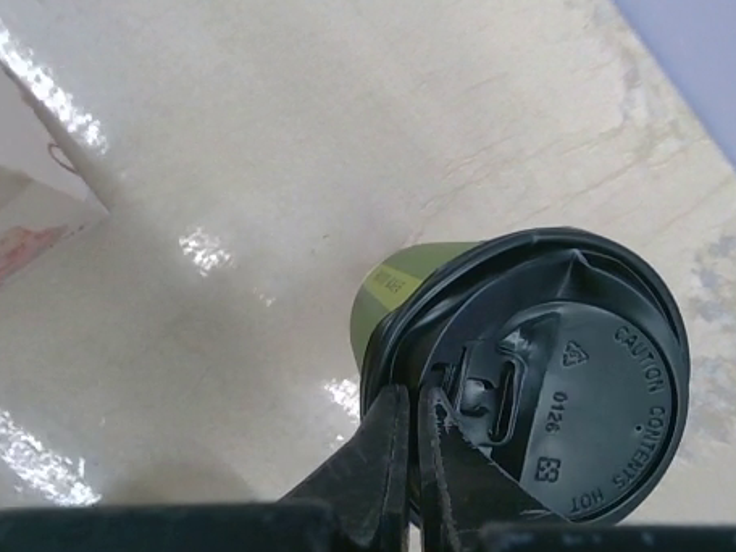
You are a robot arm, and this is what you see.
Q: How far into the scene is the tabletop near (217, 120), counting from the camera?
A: 319mm
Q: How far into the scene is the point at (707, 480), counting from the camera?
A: 378mm
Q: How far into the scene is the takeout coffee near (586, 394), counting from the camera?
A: 153mm
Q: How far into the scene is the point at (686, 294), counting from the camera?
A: 376mm
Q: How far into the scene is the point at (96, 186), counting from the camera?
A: 307mm
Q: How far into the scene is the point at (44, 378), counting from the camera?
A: 300mm
